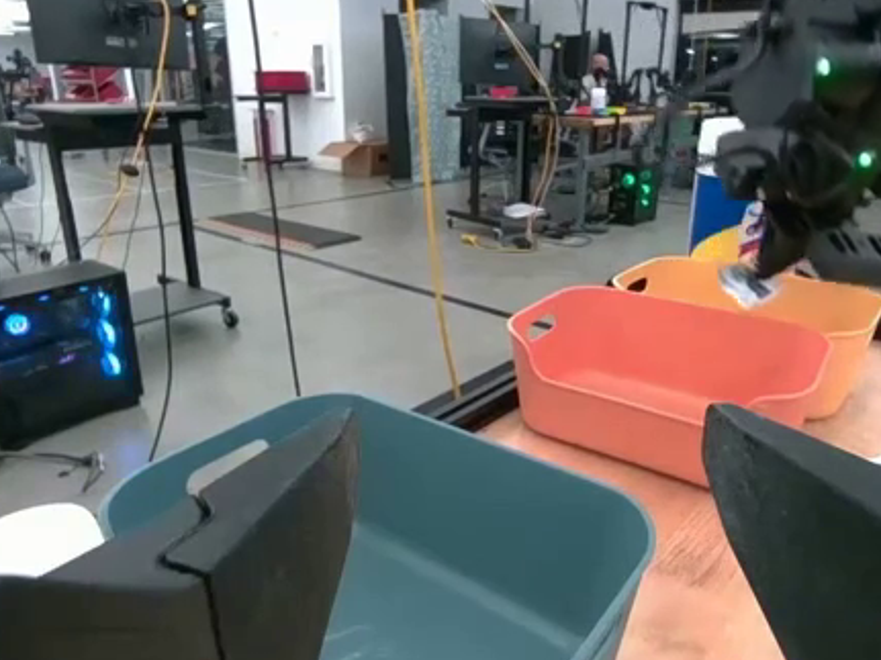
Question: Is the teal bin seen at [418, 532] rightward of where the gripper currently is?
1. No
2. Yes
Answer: 1.

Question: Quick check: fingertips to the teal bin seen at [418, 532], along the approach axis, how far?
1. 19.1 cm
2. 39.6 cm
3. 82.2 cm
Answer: 1.

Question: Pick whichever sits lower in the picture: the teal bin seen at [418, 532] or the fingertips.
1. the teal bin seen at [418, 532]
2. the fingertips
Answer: 1.

